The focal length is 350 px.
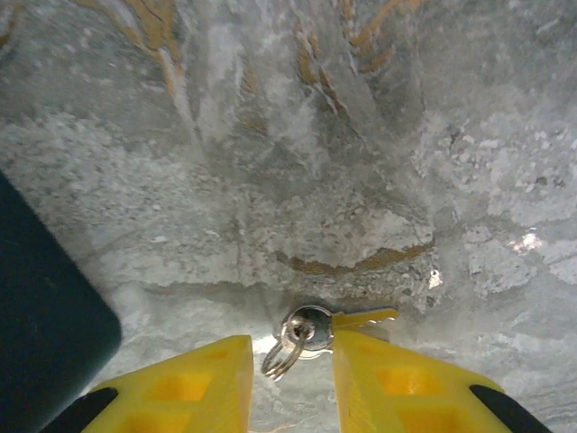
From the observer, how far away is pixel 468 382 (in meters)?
0.064

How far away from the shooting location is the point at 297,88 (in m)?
0.080

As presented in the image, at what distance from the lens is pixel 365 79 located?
0.256 feet

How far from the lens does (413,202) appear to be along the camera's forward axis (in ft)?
0.280

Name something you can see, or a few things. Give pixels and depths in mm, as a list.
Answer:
- small silvery ringed key (310, 328): 99 mm
- grey marbled tabletop (361, 135): 82 mm

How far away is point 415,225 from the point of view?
0.286 feet

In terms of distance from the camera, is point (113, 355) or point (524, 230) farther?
point (113, 355)

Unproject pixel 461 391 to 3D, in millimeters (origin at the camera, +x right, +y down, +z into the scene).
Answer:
(30, 31, 62)

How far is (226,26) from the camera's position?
0.078m

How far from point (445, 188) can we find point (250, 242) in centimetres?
5.1

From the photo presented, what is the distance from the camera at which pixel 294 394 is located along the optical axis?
0.109 meters

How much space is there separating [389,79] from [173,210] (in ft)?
0.205

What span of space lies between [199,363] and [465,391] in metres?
0.052

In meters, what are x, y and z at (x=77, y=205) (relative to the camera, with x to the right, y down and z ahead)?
(-0.059, -0.003, 0.097)

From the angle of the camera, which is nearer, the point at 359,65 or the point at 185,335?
the point at 359,65

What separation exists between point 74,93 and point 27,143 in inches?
0.82

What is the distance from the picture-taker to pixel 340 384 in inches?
3.37

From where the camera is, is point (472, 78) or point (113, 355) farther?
point (113, 355)
